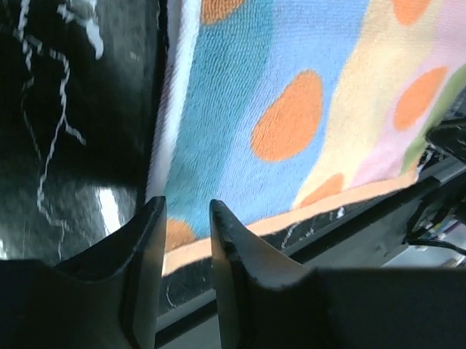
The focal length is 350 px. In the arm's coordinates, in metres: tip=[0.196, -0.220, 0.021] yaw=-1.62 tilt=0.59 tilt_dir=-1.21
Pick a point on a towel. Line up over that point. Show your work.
Towel: at (317, 60)
Where the gripper would land: (176, 195)
Error right in the image ≈ 0.072 m
Error up in the image ≈ 0.050 m
Image right, in the arm's axes = (cos(yaw), sin(yaw)) = (cos(-1.62), sin(-1.62)) = (-0.049, -0.999)
Image up, in the arm's axes = (-sin(yaw), cos(yaw)) = (0.999, -0.049)
Move = error right × image right + error up × image up = 0.072 × (-0.049, -0.999) + 0.050 × (0.999, -0.049) = (0.046, -0.074) m
Target = tip + move = (0.196, -0.220) + (0.046, -0.074) = (0.242, -0.294) m
Distance to move = √(0.046² + (-0.074)²) = 0.087 m
Lined up before moving (within 0.02 m)? 0.087 ≥ 0.02, so no
